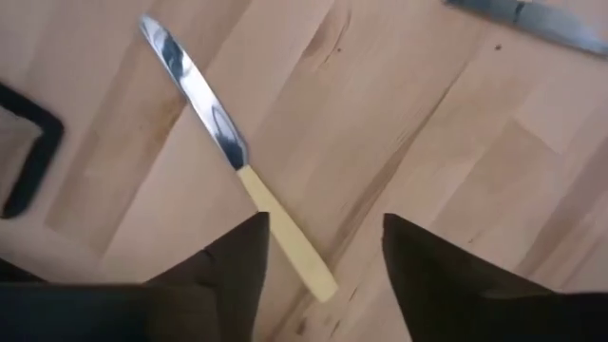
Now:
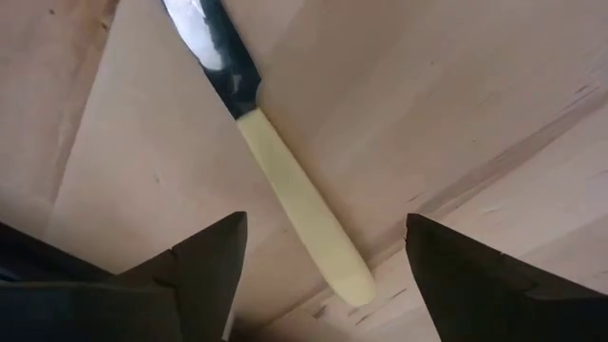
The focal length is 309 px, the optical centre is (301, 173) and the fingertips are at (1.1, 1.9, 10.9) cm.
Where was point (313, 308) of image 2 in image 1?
[295, 324]
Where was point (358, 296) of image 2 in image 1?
[325, 288]
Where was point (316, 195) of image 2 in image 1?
[286, 215]
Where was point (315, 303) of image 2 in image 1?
[299, 316]
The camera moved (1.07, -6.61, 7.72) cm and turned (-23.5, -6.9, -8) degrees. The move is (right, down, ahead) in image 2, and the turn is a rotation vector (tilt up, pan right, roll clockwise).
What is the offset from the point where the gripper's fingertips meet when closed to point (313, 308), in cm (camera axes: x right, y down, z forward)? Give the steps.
Same point in image 1: (295, 324)
Lens distortion: small
With the camera's turn undone = (295, 324) rotated by (23.5, 6.9, 8) degrees = (321, 188)
Shift in y = 188 - 308 = -120 px
Pixels from centre = 188 - 173 = 15 px
Depth = (focal length * move down - pixels from centre * move ahead) / shift = (309 * (-6.61) - 15 * 7.72) / (-120) = (-2042.49 - 115.8) / (-120) = -2158.29 / (-120) = 18.0 cm
Right of the camera = (x - centre x) * depth / focal length = (313 - 301) * 18.0 / 309 = 0.7 cm
Down from the camera = (y - centre y) * depth / focal length = (308 - 173) * 18.0 / 309 = 7.9 cm
From the fingertips = (right, down, depth) - fingertips = (0.7, 7.9, 18.0) - (1.1, 1.9, 10.9) = (-0.4, 6.0, 7.1) cm
Would the fingertips close on that exact spot? no
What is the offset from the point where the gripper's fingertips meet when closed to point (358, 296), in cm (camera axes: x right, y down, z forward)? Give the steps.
Same point in image 1: (325, 288)
Lens distortion: small
With the camera's turn undone = (325, 288) rotated by (23.5, 6.9, 8) degrees = (354, 162)
Shift in y = 162 - 296 = -134 px
Pixels from centre = 162 - 173 = -11 px
Depth = (focal length * move down - pixels from centre * move ahead) / shift = (309 * (-6.61) - (-11) * 7.72) / (-134) = (-2042.49 - (-84.92)) / (-134) = -1957.57 / (-134) = 14.6 cm
Right of the camera = (x - centre x) * depth / focal length = (358 - 301) * 14.6 / 309 = 2.7 cm
Down from the camera = (y - centre y) * depth / focal length = (296 - 173) * 14.6 / 309 = 5.8 cm
From the fingertips = (right, down, depth) - fingertips = (2.7, 5.8, 14.6) - (1.1, 1.9, 10.9) = (1.6, 3.9, 3.7) cm
Would the fingertips close on that exact spot? no
